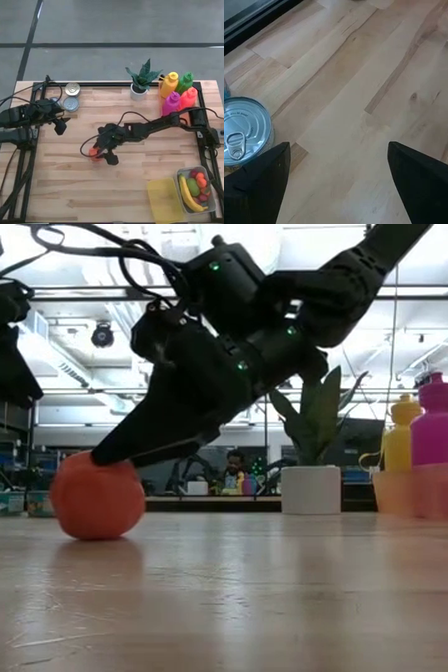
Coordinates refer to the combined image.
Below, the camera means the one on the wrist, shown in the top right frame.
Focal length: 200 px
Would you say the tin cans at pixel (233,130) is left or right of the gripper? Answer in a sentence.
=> In this image, the tin cans at pixel (233,130) sits on the gripper's left.
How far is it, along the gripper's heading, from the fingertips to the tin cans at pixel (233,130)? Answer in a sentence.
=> Looking down the gripper's axis, the fingertips are behind the tin cans at pixel (233,130) by 11.1 centimetres.
